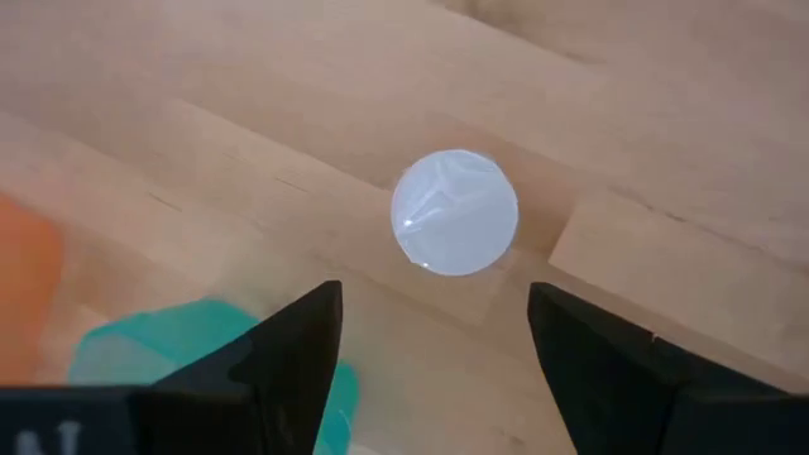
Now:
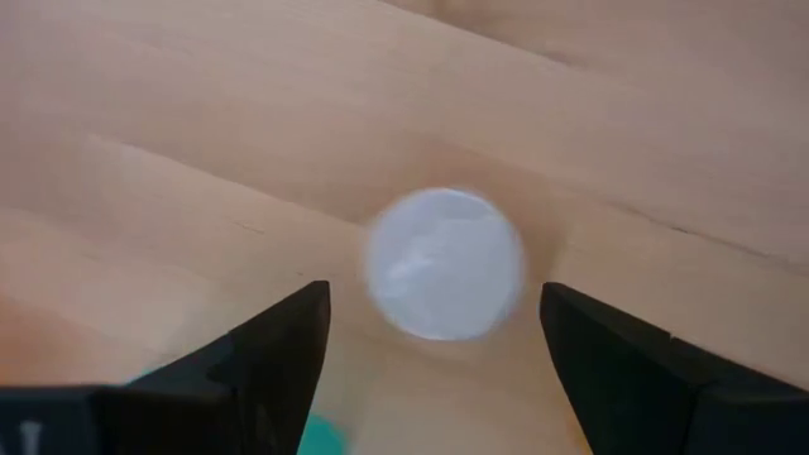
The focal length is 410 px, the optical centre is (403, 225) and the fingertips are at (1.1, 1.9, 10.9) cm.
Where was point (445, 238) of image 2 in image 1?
[457, 190]
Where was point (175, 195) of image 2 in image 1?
[233, 152]
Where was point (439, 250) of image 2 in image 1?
[451, 201]
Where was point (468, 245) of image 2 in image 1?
[475, 197]
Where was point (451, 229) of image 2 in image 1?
[463, 183]
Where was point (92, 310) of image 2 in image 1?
[157, 245]
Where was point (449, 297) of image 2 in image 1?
[456, 240]
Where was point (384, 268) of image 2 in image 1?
[405, 210]
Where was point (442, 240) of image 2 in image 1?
[454, 192]
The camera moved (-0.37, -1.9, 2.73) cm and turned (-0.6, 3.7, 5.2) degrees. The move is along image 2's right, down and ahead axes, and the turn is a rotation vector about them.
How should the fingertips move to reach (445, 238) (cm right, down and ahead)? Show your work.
Same point in image 1: (457, 190)
Lens distortion: small
Without the rotation = (457, 190) rotated by (0.6, -3.7, -5.2) degrees = (427, 182)
Parallax in y = 182 - 238 = -56 px
Pixels from centre = 182 - 225 = -43 px
Depth = (focal length * move down - pixels from centre * move ahead) / parallax = (410 * (-1.9) - (-43) * 2.73) / (-56) = (-779 - (-117.39)) / (-56) = -661.61 / (-56) = 11.8 cm
Right of the camera = (x - centre x) * depth / focal length = (445 - 403) * 11.8 / 410 = 1.2 cm
Down from the camera = (y - centre y) * depth / focal length = (238 - 225) * 11.8 / 410 = 0.4 cm
Offset = (right, down, depth) - fingertips = (1.2, 0.4, 11.8) - (1.1, 1.9, 10.9) = (0.1, -1.5, 0.9) cm
If I closed now, would that point be between the fingertips? maybe
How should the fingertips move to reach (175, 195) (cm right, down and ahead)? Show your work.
Same point in image 1: (233, 152)
Lens distortion: small
Without the rotation = (233, 152) rotated by (0.6, -3.7, -5.2) degrees = (194, 163)
Parallax in y = 163 - 195 = -32 px
Pixels from centre = 163 - 225 = -62 px
Depth = (focal length * move down - pixels from centre * move ahead) / parallax = (410 * (-1.9) - (-62) * 2.73) / (-32) = (-779 - (-169.26)) / (-32) = -609.74 / (-32) = 19.1 cm
Right of the camera = (x - centre x) * depth / focal length = (175 - 403) * 19.1 / 410 = -10.6 cm
Down from the camera = (y - centre y) * depth / focal length = (195 - 225) * 19.1 / 410 = -1.4 cm
Offset = (right, down, depth) - fingertips = (-10.6, -1.4, 19.1) - (1.1, 1.9, 10.9) = (-11.7, -3.3, 8.2) cm
If I closed now, would that point be between the fingertips? no
